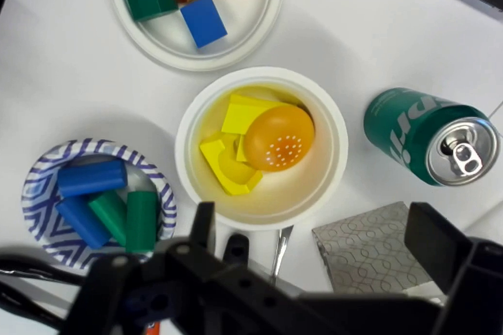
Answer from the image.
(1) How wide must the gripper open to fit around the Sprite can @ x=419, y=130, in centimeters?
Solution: 6.2
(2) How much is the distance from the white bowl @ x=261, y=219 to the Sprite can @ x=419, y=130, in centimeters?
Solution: 15.5
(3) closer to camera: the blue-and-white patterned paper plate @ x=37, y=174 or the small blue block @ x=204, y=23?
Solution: small blue block
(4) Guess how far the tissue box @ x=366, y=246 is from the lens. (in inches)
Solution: 13.9
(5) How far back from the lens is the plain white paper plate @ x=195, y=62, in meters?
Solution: 0.325
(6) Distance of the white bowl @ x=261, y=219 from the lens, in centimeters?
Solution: 33.7
